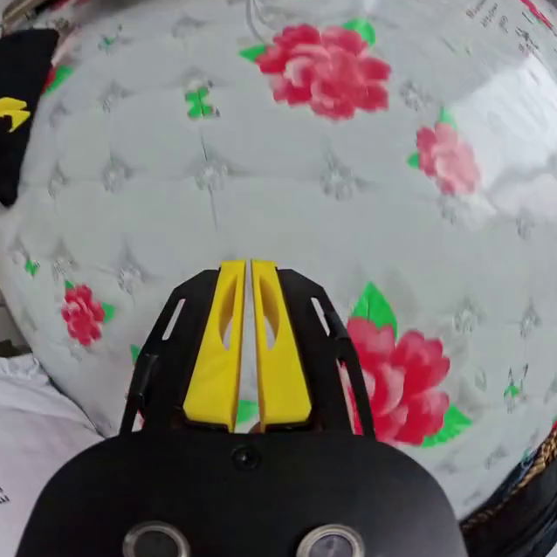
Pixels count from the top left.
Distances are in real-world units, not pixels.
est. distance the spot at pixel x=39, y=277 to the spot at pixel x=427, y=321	19.6 inches
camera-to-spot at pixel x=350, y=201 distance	8.9 inches
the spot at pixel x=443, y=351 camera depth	9.1 inches
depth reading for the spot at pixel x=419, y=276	8.9 inches
